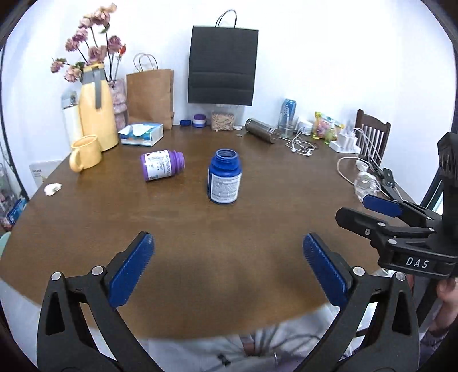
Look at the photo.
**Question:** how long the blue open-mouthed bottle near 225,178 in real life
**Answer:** about 10.6 cm

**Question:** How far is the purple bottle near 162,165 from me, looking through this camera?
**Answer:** about 36.6 cm

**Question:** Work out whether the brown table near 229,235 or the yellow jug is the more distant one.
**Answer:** the yellow jug

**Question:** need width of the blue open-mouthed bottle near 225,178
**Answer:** about 6.1 cm

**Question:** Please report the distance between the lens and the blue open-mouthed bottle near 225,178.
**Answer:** about 31.3 cm

